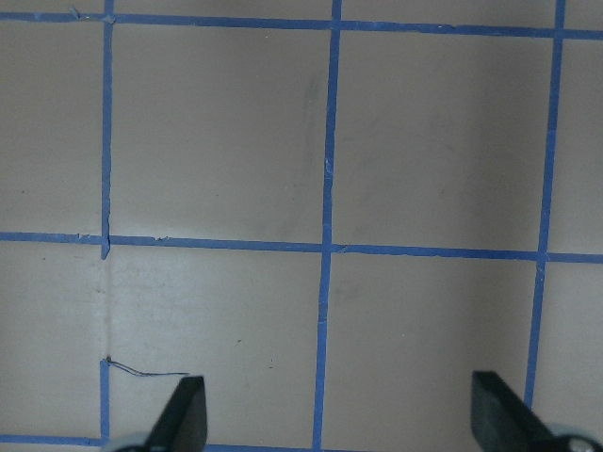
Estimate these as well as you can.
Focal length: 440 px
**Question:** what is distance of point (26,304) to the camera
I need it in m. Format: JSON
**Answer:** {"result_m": 0.495}

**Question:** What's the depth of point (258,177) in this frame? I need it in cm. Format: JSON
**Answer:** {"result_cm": 48.0}

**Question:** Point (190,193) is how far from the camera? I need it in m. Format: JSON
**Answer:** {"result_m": 0.482}

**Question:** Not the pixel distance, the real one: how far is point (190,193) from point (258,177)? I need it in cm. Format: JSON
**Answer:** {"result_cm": 7.7}

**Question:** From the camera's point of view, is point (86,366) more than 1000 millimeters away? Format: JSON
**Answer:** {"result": false}

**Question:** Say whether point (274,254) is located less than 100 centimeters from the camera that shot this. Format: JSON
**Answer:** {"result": true}

